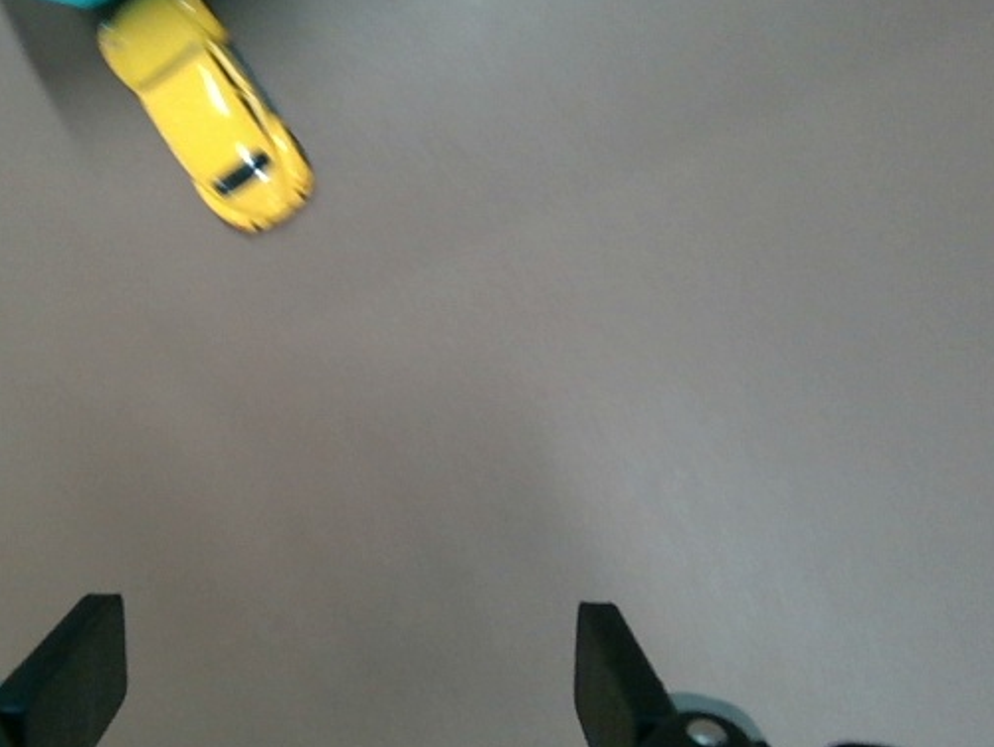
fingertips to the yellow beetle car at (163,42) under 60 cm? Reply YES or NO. YES
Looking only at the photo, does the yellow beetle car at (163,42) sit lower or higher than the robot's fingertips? higher
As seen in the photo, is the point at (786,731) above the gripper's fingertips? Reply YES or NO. NO
